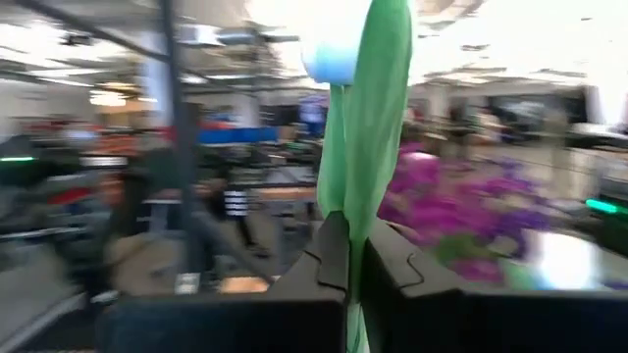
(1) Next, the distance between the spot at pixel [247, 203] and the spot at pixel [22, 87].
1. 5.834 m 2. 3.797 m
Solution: 2. 3.797 m
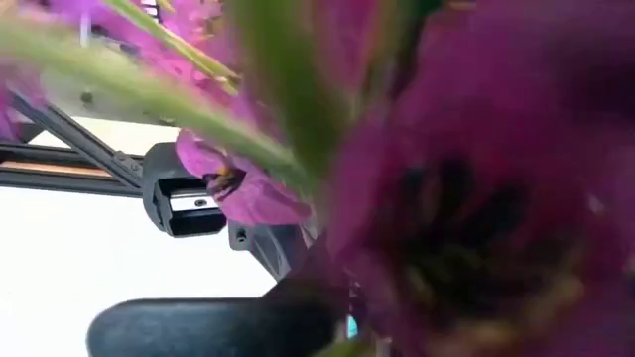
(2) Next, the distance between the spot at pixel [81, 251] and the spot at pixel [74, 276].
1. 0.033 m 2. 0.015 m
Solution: 1. 0.033 m
